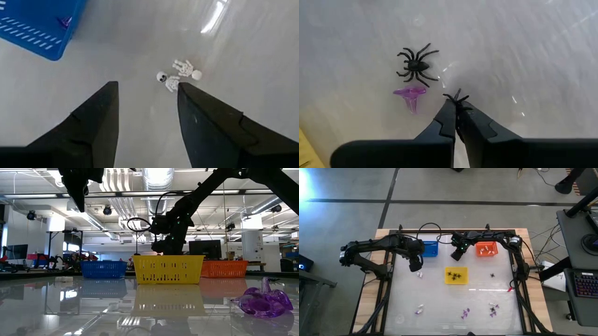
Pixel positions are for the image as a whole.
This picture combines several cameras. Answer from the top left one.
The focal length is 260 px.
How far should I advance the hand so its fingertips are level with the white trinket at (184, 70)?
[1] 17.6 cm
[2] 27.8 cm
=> [1]
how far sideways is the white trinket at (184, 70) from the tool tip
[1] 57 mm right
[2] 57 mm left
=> [1]
